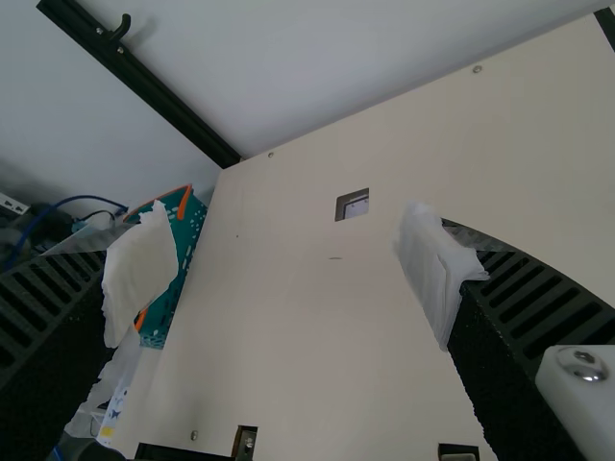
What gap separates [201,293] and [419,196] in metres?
0.447

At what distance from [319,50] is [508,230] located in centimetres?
46.7

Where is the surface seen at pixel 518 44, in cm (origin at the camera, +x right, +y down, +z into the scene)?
(33.1, -29.2, 58.8)

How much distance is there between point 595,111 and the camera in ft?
1.503

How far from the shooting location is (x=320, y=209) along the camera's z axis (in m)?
0.654

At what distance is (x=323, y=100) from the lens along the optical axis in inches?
30.69

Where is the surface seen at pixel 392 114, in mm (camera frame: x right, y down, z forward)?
(150, -205, 670)

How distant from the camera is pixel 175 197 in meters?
0.934

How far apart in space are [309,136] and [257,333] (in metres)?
0.412

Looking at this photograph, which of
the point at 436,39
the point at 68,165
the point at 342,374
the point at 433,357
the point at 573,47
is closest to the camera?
the point at 433,357

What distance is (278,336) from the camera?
0.570 m

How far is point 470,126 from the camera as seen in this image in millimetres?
557

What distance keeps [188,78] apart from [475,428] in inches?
30.64

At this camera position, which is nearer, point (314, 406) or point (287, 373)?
point (314, 406)

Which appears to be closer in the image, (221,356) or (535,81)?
(535,81)

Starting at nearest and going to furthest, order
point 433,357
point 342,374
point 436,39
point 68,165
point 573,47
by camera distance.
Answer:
point 433,357, point 342,374, point 573,47, point 436,39, point 68,165

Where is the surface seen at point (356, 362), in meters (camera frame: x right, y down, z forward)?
(0.062, 0.168, 0.476)

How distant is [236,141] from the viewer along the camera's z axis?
91.2 centimetres

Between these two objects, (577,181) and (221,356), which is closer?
(577,181)

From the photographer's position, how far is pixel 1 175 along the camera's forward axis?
1.166 m

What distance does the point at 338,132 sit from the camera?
73.6cm

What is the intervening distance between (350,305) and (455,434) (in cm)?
20.0

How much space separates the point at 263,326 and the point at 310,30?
51.7 cm
